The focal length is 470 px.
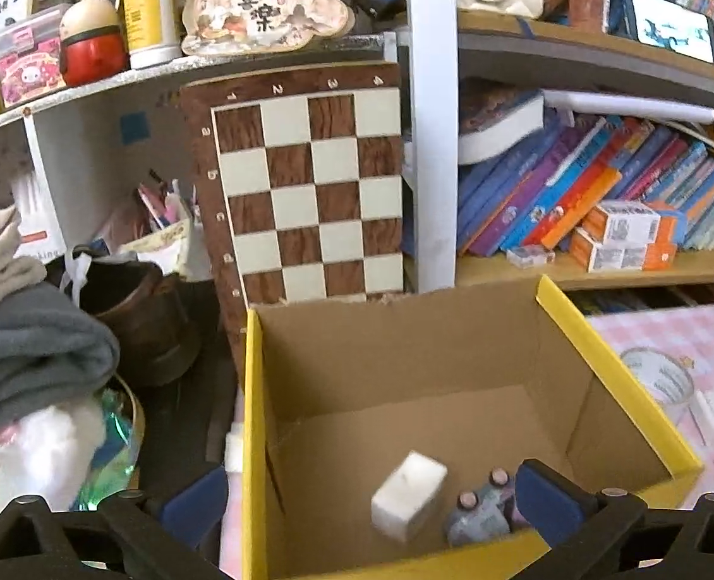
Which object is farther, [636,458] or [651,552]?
[636,458]

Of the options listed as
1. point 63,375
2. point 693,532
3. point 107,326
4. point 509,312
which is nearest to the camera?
point 693,532

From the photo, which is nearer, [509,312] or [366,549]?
[366,549]

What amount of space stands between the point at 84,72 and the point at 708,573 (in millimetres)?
526

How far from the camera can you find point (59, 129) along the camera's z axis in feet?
1.47

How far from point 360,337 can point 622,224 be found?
14.33 inches

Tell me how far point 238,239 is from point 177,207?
0.29 metres

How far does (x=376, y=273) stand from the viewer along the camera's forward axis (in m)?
0.36

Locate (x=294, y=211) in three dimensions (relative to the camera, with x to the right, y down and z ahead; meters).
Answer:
(-0.044, -0.056, 0.329)

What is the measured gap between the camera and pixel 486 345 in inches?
15.28

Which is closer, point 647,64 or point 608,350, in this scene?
point 608,350

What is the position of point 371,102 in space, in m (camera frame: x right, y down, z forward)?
(0.009, -0.126, 0.298)

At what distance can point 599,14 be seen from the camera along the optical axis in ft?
1.26

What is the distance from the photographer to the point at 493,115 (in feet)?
1.49

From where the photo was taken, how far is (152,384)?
1.204ft

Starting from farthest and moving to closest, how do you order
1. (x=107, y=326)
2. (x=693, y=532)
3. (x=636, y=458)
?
(x=107, y=326), (x=636, y=458), (x=693, y=532)

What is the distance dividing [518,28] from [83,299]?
45.1cm

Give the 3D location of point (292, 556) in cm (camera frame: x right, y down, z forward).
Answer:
(-4.5, 17.9, 28.2)

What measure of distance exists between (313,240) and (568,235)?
376 mm

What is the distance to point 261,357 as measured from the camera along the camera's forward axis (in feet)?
1.08

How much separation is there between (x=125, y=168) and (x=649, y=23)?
744 millimetres

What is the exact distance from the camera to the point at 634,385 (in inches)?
9.75

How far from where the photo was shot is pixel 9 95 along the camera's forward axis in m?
0.39
